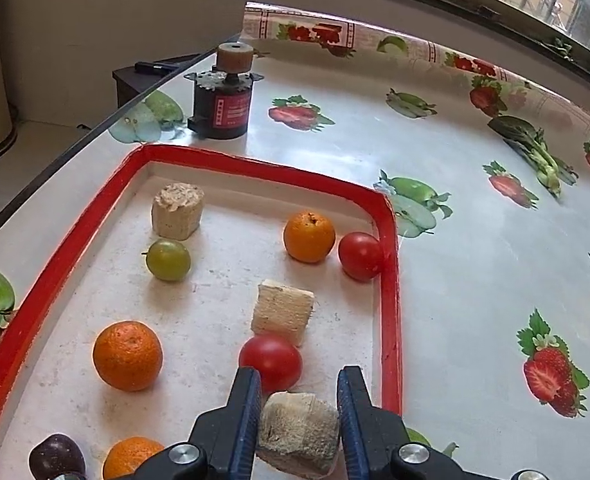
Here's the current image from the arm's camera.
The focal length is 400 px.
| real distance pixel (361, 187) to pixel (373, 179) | 0.072 metres |
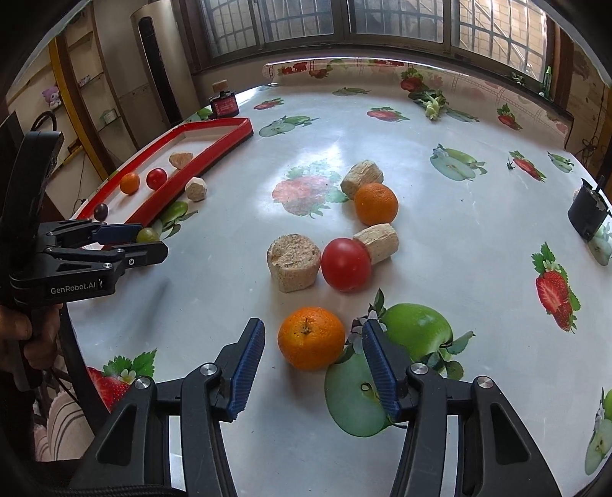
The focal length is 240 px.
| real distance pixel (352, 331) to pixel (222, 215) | 0.161 metres |
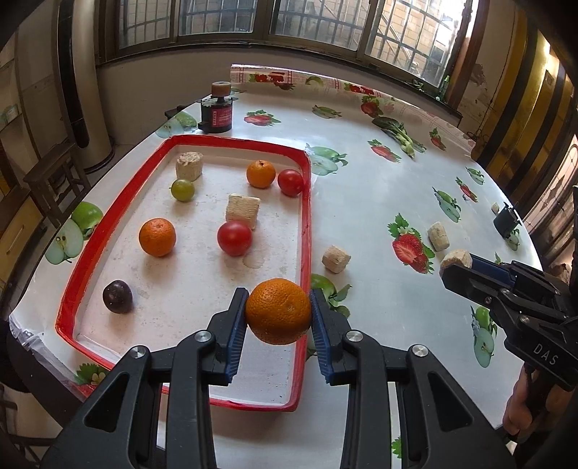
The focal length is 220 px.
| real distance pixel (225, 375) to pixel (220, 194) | 0.216 metres |
